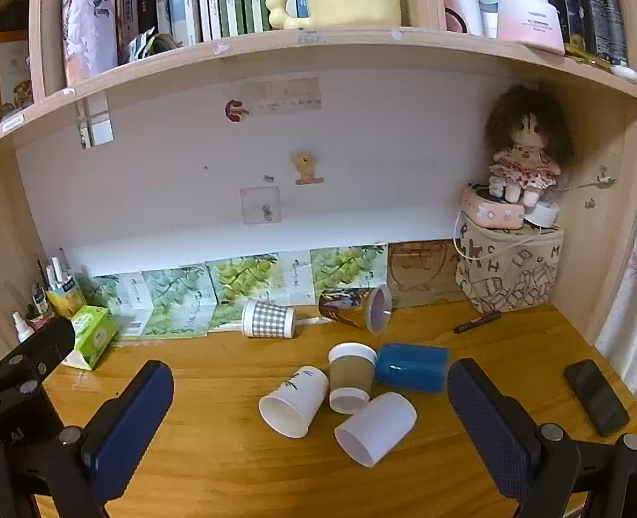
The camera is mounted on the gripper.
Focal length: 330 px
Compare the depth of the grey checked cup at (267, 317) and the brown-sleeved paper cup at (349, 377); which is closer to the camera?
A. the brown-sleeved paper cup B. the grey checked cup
A
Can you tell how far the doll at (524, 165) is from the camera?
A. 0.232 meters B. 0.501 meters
B
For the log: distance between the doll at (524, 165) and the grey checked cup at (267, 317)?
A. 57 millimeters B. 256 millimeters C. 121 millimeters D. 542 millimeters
D
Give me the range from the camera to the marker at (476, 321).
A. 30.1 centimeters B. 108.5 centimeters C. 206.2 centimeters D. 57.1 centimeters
D
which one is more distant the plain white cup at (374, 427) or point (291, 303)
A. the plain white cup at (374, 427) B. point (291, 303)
B
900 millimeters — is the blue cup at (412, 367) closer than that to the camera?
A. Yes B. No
A
